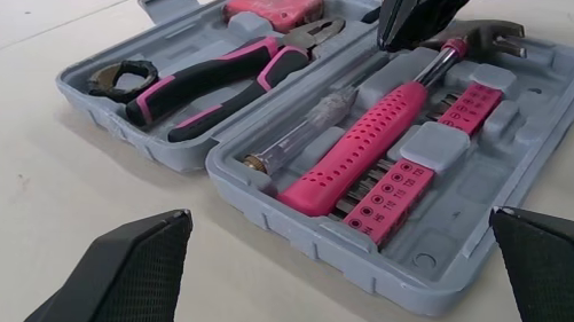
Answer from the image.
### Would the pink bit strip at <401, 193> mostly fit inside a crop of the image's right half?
yes

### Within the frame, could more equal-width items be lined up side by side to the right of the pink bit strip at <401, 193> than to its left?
no

